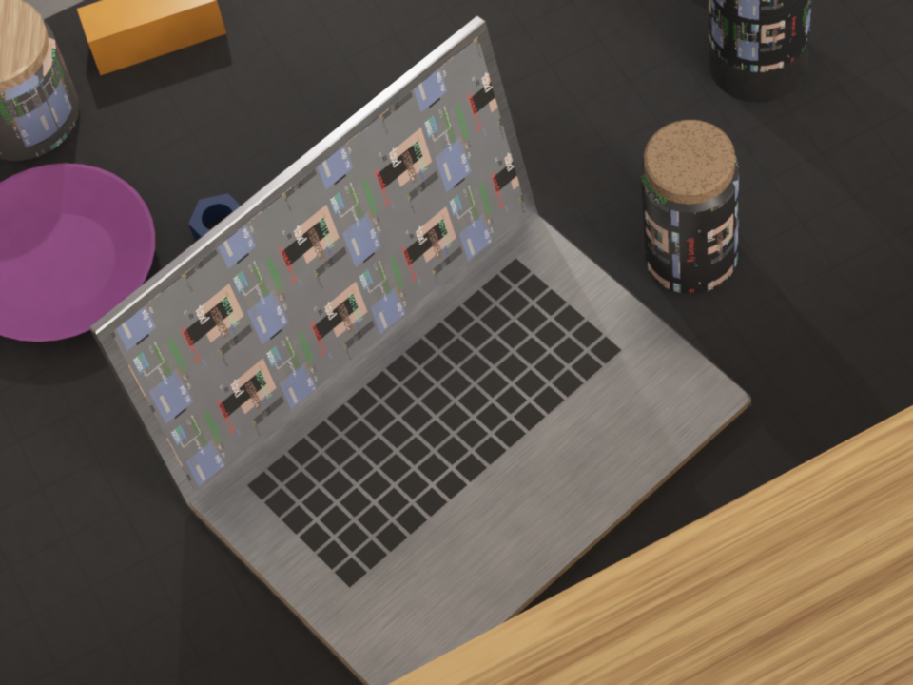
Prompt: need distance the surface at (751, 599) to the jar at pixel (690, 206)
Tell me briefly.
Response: 0.30 metres or so.

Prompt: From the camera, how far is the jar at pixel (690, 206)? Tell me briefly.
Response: The camera is 1.69 metres from the jar at pixel (690, 206).

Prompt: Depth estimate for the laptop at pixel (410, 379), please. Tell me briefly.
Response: It's roughly 1.77 metres from the lens.

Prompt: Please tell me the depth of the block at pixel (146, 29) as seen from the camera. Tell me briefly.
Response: It's 1.92 metres away.

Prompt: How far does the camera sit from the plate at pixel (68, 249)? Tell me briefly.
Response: Looks like 1.86 metres.

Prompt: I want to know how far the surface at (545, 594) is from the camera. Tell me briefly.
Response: Looks like 1.69 metres.

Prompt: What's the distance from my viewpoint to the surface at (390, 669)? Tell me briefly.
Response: 1.66 metres, roughly.

